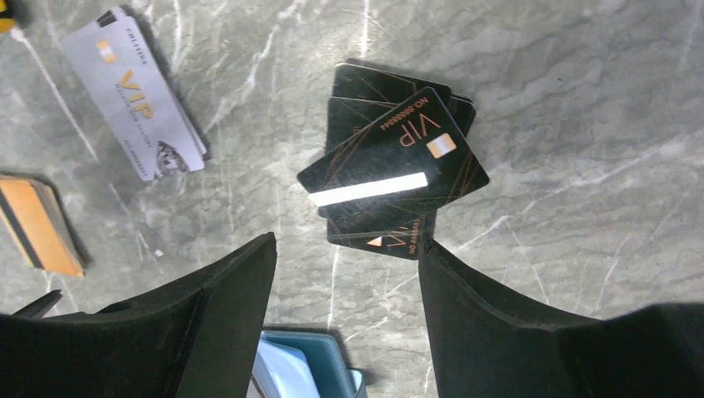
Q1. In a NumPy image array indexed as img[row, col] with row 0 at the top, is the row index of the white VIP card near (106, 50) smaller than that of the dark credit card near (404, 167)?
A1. Yes

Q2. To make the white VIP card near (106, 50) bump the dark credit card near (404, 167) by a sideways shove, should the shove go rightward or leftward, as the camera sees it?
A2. Rightward

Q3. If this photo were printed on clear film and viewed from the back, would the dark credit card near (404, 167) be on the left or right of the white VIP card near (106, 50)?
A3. Left

